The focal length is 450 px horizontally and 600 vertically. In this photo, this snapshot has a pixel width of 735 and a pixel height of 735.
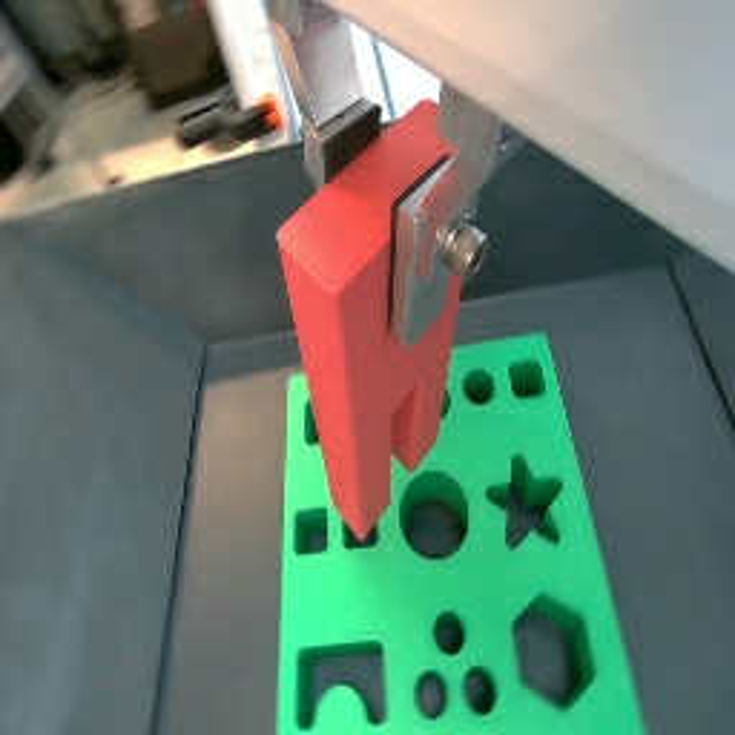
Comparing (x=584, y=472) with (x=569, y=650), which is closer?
(x=569, y=650)

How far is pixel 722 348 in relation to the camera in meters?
0.393

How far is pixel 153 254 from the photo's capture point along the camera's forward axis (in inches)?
17.32

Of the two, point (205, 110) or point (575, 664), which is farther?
point (205, 110)

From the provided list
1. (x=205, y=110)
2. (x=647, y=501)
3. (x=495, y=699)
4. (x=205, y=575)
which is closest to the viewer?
(x=495, y=699)

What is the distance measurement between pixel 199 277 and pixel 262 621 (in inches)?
10.09

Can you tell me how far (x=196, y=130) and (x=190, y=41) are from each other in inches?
79.06

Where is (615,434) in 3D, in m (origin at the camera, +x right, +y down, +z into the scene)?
(0.226, 0.045, 0.391)

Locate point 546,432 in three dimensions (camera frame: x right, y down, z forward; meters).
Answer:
(0.147, 0.038, 0.350)

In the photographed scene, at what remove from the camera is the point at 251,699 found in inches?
13.90

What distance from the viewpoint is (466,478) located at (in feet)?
1.136

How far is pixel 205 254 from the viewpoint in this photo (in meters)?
0.441

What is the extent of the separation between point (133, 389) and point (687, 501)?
49.7 cm

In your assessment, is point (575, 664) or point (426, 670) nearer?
point (426, 670)

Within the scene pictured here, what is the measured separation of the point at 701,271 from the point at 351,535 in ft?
1.230

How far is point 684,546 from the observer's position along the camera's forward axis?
347 mm

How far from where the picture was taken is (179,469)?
1.426 feet

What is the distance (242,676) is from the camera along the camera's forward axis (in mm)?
361

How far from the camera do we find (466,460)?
13.86 inches

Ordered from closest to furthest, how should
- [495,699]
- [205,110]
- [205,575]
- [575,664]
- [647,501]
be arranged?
[495,699] → [575,664] → [647,501] → [205,575] → [205,110]

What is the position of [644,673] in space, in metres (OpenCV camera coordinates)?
(0.206, 0.166, 0.320)

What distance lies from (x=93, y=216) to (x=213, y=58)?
191.7 centimetres
